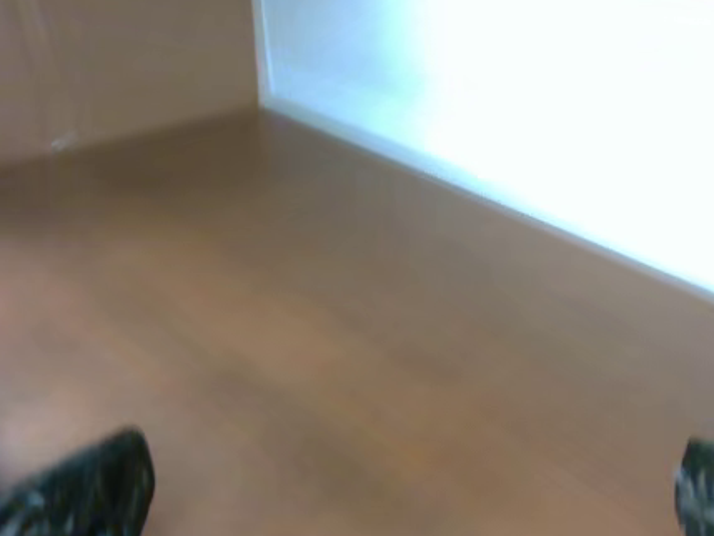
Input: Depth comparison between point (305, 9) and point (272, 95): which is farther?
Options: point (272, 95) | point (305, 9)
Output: point (272, 95)
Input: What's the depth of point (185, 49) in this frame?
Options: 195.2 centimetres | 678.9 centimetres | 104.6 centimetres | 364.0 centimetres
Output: 104.6 centimetres
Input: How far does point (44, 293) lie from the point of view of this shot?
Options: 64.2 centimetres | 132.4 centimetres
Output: 64.2 centimetres
